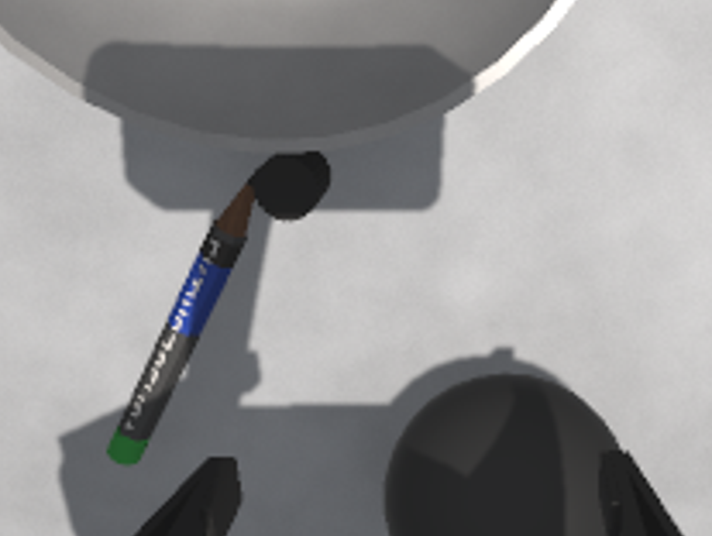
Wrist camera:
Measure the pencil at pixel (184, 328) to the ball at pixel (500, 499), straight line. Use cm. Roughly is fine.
I'd say 10 cm.
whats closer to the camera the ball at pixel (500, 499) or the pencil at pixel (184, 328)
The ball is in front.
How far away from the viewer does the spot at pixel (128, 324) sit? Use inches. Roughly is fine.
10 in.
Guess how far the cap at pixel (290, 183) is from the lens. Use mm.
I'd estimate 213 mm.
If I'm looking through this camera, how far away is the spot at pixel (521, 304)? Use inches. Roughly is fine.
About 9 in from the camera.
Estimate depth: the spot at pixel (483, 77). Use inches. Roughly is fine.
Estimated at 7 in.
